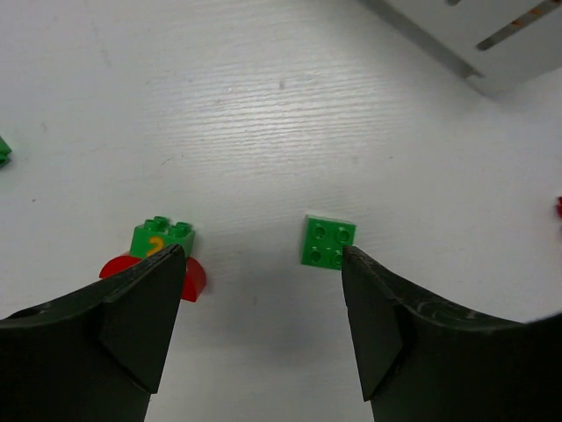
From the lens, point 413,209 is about 24 centimeters away.
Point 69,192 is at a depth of 24 centimeters.
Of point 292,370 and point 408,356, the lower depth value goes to point 408,356.
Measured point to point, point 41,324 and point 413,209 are 23 centimeters apart.
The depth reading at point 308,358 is 26 centimeters.
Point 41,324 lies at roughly 6 centimeters from the camera.
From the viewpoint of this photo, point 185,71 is 23 centimeters away.
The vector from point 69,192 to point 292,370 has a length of 21 centimeters.
